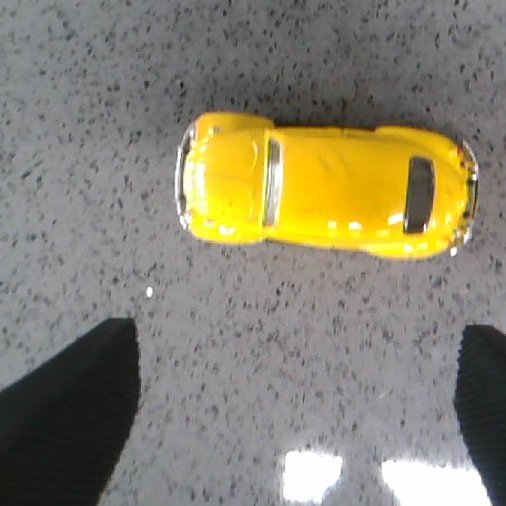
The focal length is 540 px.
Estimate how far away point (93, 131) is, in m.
0.22
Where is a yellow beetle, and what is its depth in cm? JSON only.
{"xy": [326, 188], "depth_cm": 18.1}
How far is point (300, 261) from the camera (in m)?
0.22
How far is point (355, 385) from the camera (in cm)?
22.0
